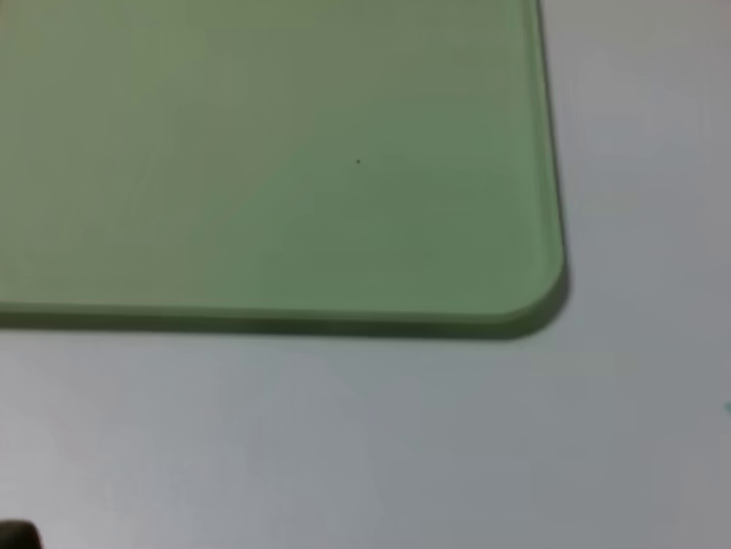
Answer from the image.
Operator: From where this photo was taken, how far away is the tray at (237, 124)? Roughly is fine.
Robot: 18 inches
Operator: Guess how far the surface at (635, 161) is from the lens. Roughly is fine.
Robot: 18 inches
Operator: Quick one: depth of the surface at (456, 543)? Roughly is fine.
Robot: 14 inches
